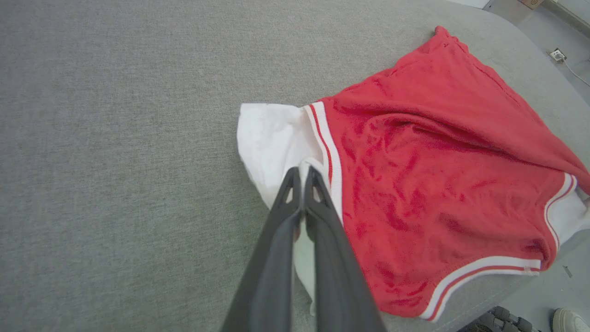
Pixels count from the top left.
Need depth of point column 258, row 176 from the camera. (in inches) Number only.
5.7

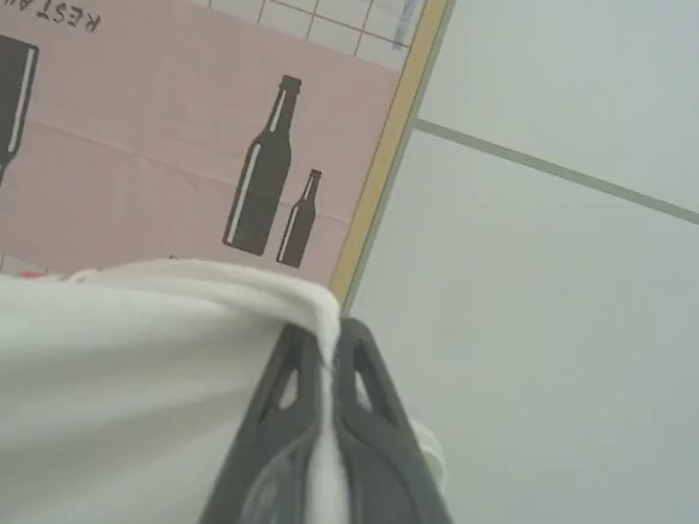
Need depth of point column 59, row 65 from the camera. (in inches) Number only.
23.6

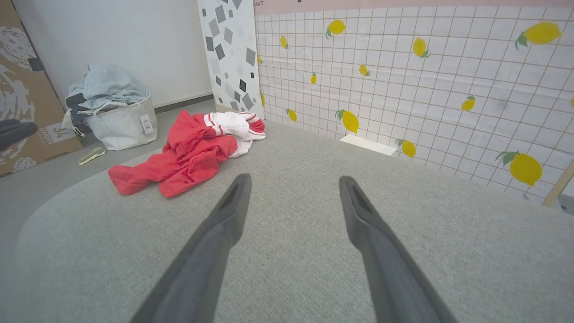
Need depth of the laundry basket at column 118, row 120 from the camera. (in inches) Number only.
48.7

